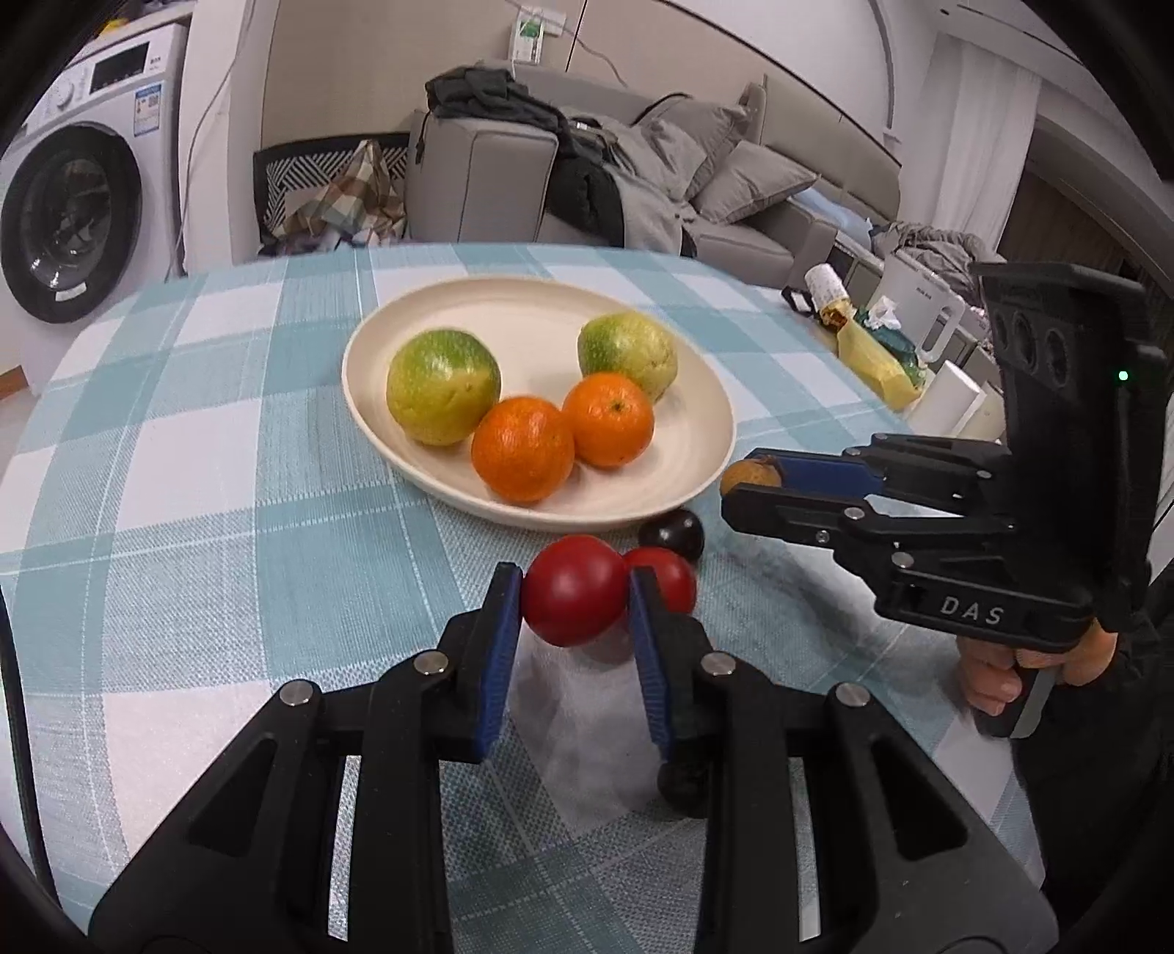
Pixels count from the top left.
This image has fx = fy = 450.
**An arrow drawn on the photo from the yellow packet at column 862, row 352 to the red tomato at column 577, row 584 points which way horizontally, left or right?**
left

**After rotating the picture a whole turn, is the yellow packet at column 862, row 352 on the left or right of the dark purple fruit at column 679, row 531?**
right

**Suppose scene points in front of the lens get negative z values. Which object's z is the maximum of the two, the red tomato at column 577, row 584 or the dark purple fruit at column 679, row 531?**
the red tomato

